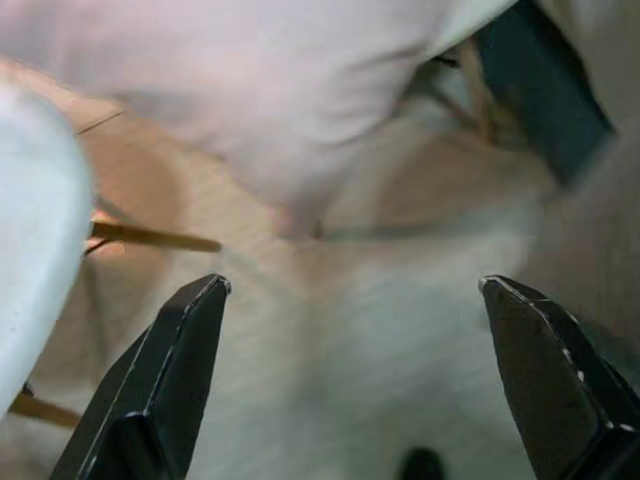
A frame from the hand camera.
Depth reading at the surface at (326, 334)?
81.1cm

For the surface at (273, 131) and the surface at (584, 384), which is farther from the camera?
The surface at (273, 131)

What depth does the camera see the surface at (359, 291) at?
81.4cm

